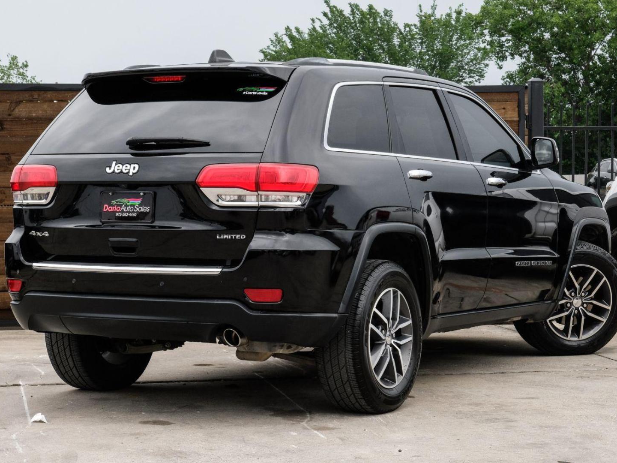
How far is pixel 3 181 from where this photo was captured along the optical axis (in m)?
8.86

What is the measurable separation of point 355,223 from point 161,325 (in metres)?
1.04

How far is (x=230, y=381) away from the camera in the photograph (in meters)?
6.13

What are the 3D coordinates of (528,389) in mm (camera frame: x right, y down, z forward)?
(1294, 928, 5734)

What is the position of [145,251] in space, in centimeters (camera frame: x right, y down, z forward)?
(-77, 9, 461)

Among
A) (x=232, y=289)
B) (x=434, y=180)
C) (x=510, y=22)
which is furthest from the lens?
(x=510, y=22)

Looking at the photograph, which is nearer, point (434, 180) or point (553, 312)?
point (434, 180)

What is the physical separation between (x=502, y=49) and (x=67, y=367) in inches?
1994

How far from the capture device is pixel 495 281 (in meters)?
6.01

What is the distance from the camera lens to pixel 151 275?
457 cm

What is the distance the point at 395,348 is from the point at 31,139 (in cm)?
496

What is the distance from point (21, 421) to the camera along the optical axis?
16.1 feet

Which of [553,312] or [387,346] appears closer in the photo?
[387,346]

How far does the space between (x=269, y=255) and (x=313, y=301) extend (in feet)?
1.01

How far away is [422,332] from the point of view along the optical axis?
5.44 metres

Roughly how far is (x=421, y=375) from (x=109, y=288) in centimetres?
242

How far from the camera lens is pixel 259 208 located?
14.6 ft

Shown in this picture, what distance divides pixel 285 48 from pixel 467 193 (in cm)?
5558

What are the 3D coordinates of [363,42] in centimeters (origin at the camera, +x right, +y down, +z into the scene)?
(325, -1109, 5721)

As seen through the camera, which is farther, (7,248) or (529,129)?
(529,129)

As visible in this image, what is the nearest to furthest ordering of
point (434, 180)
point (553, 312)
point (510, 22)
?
point (434, 180), point (553, 312), point (510, 22)

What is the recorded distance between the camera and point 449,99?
5986mm

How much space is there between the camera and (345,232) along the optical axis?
182 inches
